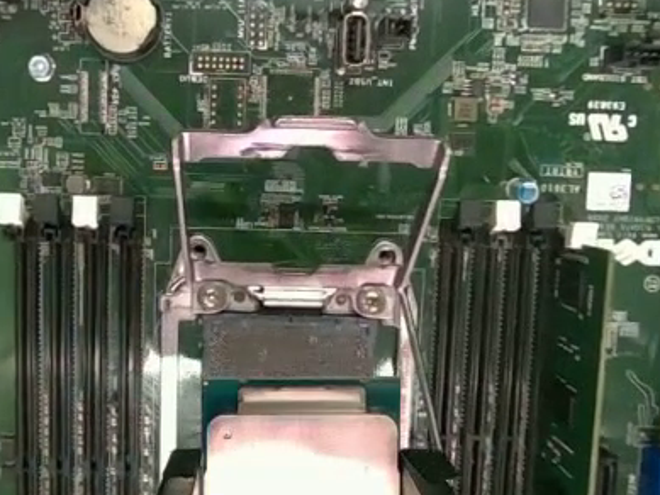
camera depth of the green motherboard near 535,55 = 202 millimeters
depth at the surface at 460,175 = 204 millimeters
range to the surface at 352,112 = 198 millimeters
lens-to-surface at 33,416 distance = 195 millimeters
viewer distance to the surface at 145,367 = 198 millimeters
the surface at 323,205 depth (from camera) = 200 millimeters
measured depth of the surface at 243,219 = 198 millimeters
